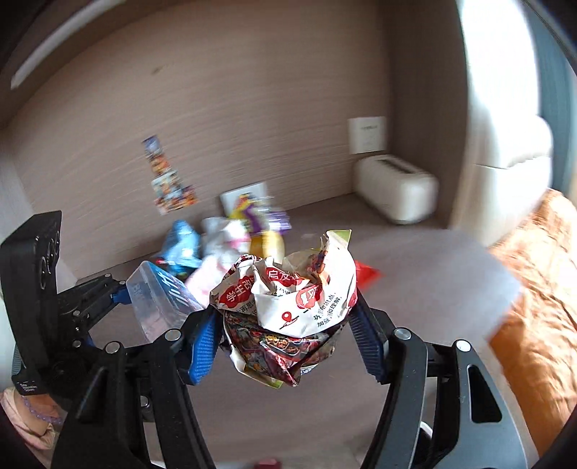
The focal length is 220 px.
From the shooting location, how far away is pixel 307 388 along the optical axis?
206mm

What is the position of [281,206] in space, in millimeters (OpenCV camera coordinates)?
(-14, -69, 493)

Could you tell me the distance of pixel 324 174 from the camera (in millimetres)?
478

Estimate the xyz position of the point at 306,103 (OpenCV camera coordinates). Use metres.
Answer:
(0.036, -0.259, 0.375)

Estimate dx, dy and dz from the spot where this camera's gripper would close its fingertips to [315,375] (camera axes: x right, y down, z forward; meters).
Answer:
(0.030, 0.122, 0.088)

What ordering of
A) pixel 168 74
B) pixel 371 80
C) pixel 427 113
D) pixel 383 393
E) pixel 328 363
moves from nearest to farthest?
pixel 383 393, pixel 328 363, pixel 168 74, pixel 427 113, pixel 371 80

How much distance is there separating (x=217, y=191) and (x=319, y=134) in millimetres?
239

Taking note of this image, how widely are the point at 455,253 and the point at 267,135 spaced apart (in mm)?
419

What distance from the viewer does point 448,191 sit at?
0.346m

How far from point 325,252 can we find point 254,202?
29.1 cm

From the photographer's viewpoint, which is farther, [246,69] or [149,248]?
[149,248]

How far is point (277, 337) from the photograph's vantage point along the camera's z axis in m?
0.082

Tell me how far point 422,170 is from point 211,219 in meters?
0.443

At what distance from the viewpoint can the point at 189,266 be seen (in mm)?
327

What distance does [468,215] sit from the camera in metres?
0.468

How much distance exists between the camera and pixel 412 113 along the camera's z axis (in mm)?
360

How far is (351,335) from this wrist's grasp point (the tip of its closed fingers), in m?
0.168

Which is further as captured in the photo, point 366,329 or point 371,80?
point 371,80

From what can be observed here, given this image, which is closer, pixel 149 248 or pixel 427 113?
pixel 427 113

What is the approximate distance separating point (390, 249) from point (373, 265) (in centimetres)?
5.1

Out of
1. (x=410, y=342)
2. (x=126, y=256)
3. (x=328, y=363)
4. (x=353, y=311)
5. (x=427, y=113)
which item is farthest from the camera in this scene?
(x=126, y=256)

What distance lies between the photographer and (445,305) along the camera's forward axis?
25.0 cm

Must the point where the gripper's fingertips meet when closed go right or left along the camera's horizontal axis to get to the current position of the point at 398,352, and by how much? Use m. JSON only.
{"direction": "right", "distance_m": 0.038}

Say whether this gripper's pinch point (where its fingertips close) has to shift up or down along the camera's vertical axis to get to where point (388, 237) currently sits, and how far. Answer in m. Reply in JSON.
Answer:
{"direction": "up", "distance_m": 0.035}

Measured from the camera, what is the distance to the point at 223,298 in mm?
90

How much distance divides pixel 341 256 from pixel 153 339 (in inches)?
4.96

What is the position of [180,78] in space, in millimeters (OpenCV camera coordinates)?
(-187, -276, 278)
